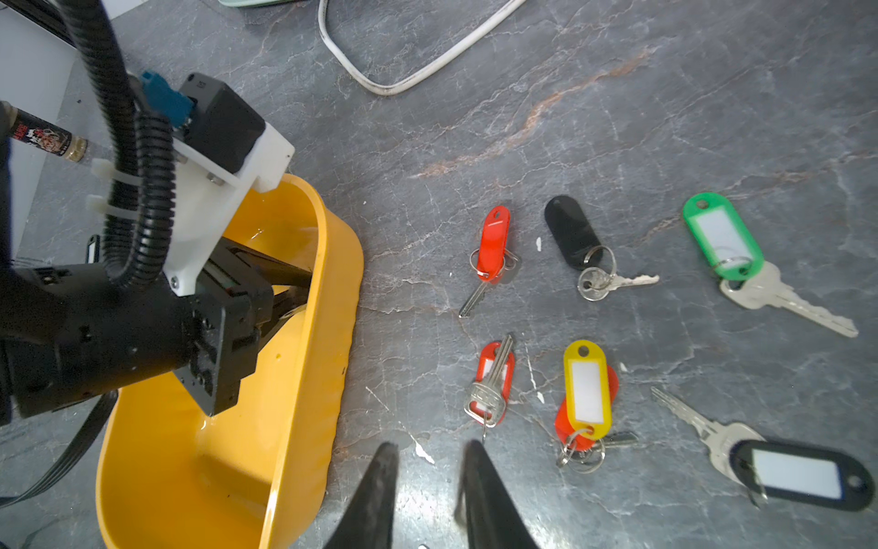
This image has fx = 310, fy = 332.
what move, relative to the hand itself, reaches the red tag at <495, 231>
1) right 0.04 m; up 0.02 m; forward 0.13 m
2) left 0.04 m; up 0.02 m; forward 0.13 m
1
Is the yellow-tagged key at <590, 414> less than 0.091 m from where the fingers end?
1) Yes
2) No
2
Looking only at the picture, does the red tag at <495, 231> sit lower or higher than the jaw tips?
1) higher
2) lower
1
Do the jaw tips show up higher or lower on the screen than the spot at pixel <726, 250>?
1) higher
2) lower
2
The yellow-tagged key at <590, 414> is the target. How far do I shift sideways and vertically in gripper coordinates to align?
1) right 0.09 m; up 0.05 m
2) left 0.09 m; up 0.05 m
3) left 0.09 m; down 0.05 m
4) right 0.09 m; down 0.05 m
4
